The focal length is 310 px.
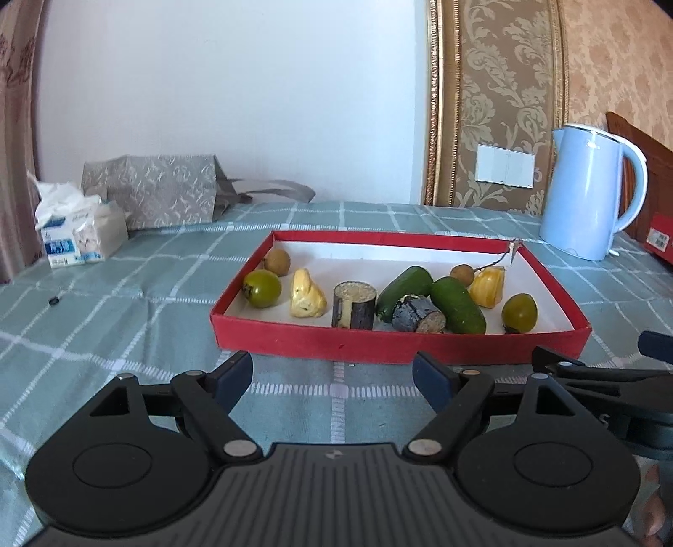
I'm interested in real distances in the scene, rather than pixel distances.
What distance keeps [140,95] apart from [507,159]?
0.988 m

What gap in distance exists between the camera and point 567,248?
0.439m

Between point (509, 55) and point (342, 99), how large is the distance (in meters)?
0.446

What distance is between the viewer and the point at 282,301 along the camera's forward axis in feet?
0.975

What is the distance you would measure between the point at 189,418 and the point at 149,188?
52.6 cm

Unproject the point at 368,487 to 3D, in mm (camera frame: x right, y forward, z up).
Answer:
(7, 49, -38)

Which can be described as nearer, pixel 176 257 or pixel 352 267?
pixel 352 267

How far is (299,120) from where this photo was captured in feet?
2.304

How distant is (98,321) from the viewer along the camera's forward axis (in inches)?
10.09

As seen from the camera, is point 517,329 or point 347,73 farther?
point 347,73

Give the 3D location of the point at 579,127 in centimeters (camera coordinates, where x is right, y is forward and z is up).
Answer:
(42.0, 36.5, 26.1)

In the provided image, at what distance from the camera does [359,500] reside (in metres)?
0.046

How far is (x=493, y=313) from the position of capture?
0.278m

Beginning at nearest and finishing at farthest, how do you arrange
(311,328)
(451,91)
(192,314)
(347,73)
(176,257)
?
(311,328), (192,314), (176,257), (451,91), (347,73)

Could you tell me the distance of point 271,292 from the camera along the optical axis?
278 mm

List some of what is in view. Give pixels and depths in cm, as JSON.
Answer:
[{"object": "tissue pack", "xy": [78, 229], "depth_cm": 35.0}, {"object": "grey patterned bag", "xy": [156, 192], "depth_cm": 47.2}, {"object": "red shallow box", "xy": [379, 343], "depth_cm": 21.1}, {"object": "green checked tablecloth", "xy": [126, 303], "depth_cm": 28.6}, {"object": "light blue kettle", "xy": [589, 194], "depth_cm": 39.2}]

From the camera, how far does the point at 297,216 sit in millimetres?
540

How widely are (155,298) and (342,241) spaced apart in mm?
226
